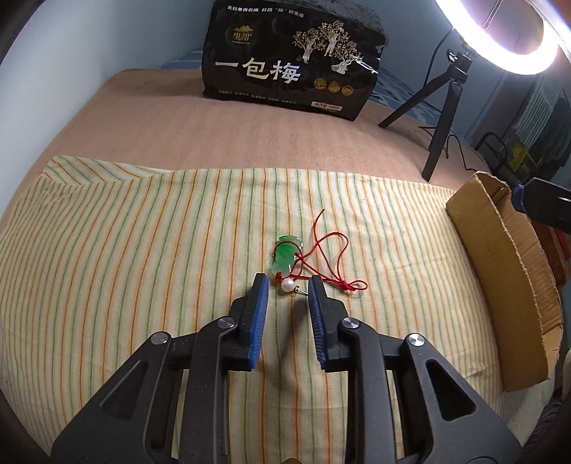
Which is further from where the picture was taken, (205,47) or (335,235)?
(205,47)

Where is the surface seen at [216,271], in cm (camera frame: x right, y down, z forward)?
(-4.0, 2.7, 12.2)

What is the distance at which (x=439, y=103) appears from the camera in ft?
4.26

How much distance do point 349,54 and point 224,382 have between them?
13.17 inches

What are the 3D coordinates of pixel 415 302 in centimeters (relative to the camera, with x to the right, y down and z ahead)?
(9.6, 5.8, 13.6)

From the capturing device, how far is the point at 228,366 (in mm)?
62

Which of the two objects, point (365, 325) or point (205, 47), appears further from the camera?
point (205, 47)

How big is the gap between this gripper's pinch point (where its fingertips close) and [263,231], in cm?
3.7

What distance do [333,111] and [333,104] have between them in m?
0.01

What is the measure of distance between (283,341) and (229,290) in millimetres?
41

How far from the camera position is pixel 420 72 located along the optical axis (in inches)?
42.75

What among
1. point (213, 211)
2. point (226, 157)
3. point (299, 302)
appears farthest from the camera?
point (226, 157)

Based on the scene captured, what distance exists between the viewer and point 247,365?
6.2 centimetres

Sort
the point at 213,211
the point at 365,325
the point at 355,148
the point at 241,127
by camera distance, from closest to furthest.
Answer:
the point at 365,325, the point at 213,211, the point at 241,127, the point at 355,148

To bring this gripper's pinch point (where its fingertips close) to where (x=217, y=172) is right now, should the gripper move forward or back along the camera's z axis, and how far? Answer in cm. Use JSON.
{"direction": "forward", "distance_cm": 3.0}

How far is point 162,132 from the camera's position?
18.8 cm

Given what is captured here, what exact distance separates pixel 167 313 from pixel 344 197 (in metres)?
0.16

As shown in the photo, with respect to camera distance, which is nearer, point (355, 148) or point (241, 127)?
point (241, 127)

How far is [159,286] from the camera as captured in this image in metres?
0.11

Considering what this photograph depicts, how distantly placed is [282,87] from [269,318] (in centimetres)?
26.6

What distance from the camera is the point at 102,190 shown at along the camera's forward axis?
0.13m

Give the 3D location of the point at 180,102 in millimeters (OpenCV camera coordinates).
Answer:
(-138, -160, 230)

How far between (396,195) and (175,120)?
25.3 centimetres

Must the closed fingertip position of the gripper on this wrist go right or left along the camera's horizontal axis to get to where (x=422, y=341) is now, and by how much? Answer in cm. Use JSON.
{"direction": "right", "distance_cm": 5.0}

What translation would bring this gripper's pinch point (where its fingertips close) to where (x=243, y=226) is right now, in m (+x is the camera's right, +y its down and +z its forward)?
(-0.028, -0.034, 0.013)

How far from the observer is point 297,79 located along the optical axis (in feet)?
0.79

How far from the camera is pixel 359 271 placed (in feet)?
0.47
